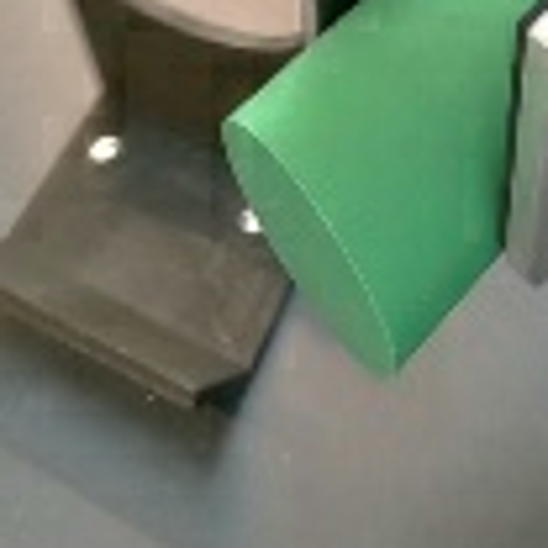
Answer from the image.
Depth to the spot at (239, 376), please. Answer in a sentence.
Seen from the camera, the spot at (239, 376) lies at a depth of 317 millimeters.
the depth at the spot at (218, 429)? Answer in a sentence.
Measured from the camera, the spot at (218, 429) is 322 millimeters away.
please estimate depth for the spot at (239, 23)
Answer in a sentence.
The camera sees the spot at (239, 23) at a depth of 417 millimeters.
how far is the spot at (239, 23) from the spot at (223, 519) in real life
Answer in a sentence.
distance from the spot at (223, 519) to the spot at (239, 23) is roughly 195 millimeters
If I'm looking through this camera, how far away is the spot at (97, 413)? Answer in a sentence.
Seen from the camera, the spot at (97, 413) lies at a depth of 334 millimeters.
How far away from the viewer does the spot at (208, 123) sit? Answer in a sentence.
The distance from the camera to the spot at (208, 123) comes out to 368 millimeters.
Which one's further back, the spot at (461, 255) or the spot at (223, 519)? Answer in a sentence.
Of the two, the spot at (461, 255) and the spot at (223, 519), the farther is the spot at (223, 519).
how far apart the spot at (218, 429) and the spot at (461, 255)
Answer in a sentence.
The estimated distance from the spot at (461, 255) to the spot at (218, 429) is 204 millimeters.
